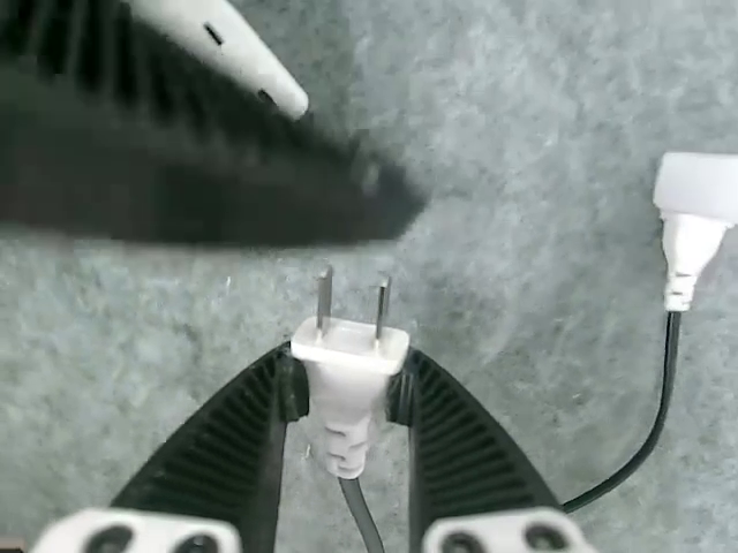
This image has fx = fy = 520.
What's the z-distance of the white two-prong plug @ [347, 351] from the camera?
4.6 inches

Based on this photo, what's the distance between the spot at pixel [17, 463] and the white two-prong plug @ [347, 351]?
5.9 inches

What is the Euclidean distance between the spot at pixel [117, 439] and the spot at pixel [343, 107]?
5.6 inches

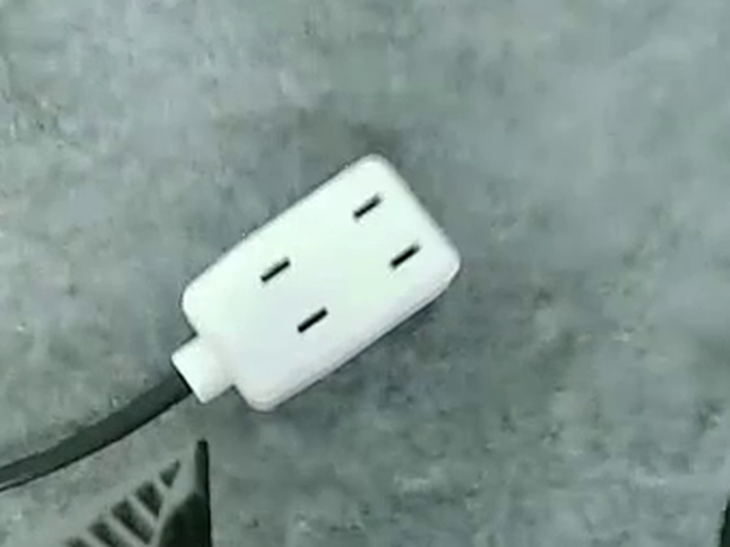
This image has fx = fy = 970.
What's the z-distance of the spot at pixel [421, 211] from the camera?
7.6 inches

Based on this photo, what's the distance between the spot at pixel [619, 288] and the blocky white socket @ [318, 279]?
2.7 inches

What is the Euclidean distance between the spot at pixel [701, 189] and the spot at pixel [421, 211]?
2.7 inches

